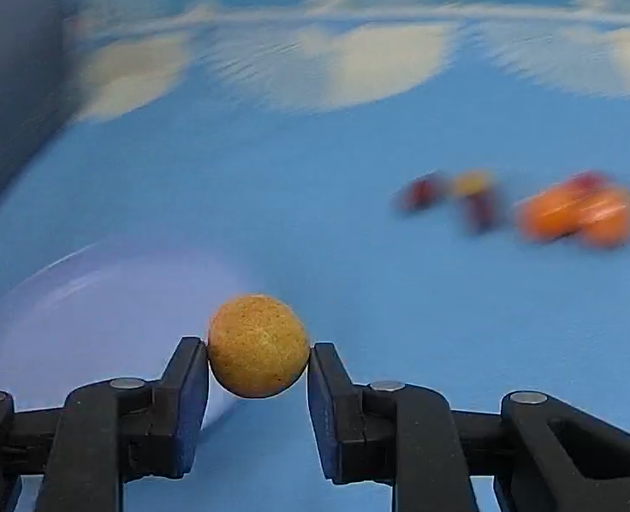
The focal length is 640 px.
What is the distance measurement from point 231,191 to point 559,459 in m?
0.478

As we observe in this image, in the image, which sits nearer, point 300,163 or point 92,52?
point 300,163

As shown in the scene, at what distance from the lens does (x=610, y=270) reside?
0.398 metres

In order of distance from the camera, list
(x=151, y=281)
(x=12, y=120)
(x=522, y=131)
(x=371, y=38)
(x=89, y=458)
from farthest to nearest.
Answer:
1. (x=371, y=38)
2. (x=12, y=120)
3. (x=522, y=131)
4. (x=151, y=281)
5. (x=89, y=458)

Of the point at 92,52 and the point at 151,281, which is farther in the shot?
the point at 92,52

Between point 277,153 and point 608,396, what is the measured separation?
35.4cm

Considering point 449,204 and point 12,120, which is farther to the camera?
point 12,120

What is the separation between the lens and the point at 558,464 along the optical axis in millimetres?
75

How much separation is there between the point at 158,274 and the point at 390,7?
1.375 ft

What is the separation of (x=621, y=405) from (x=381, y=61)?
44.7cm

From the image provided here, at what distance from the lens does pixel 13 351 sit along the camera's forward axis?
407 mm

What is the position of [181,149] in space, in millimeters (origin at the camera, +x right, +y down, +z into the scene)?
(-126, -101, 596)

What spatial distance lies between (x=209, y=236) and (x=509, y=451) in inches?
16.60

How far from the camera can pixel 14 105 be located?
1.947ft

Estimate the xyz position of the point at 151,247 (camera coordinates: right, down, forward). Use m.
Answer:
(-0.119, -0.006, 0.458)

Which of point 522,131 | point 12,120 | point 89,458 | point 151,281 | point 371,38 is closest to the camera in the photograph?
point 89,458

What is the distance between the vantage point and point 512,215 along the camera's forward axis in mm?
456

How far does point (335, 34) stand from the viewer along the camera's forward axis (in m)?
0.687

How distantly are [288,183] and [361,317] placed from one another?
16.5 cm

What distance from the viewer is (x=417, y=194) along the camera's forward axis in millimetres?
477

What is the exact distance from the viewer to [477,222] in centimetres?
45.0

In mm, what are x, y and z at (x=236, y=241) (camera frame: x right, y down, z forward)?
(-59, -11, 486)

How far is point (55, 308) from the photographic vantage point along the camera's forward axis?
43.6 cm
